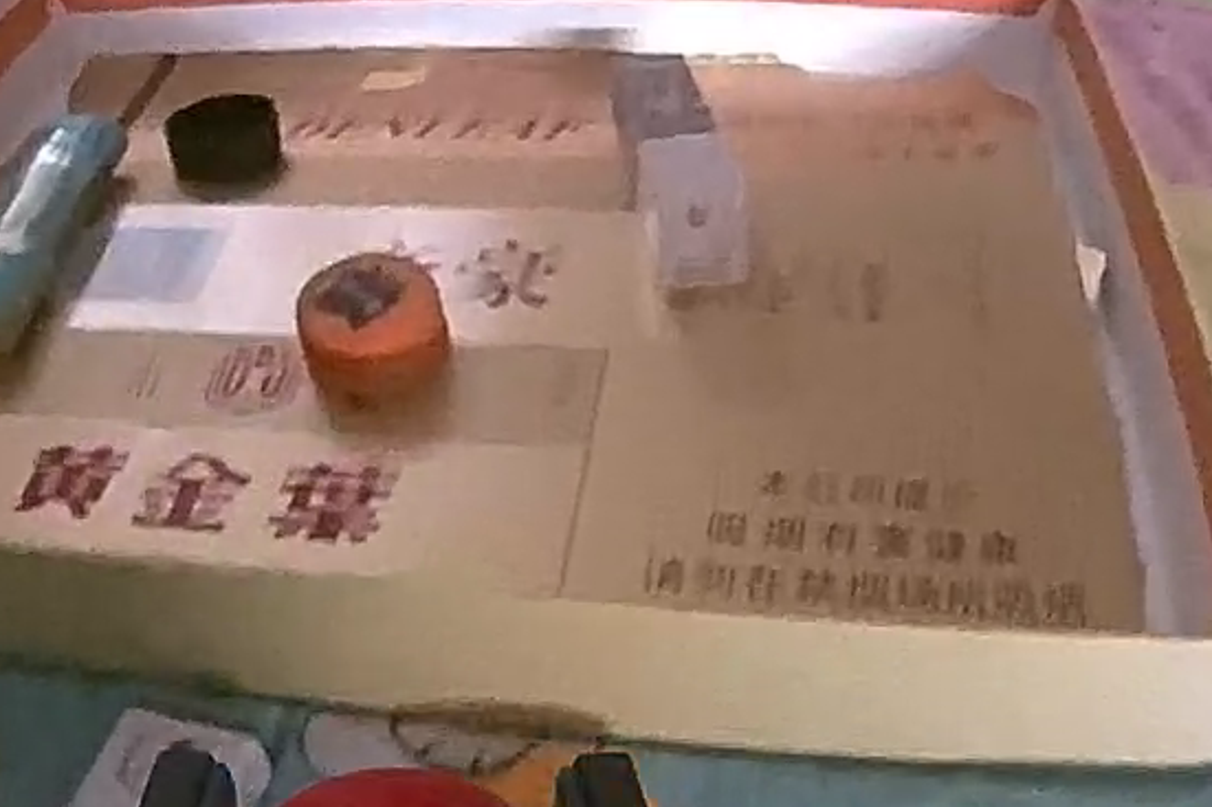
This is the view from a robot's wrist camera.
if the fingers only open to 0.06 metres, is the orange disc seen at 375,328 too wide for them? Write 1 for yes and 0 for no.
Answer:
0
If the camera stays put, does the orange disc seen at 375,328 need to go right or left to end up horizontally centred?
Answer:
Right
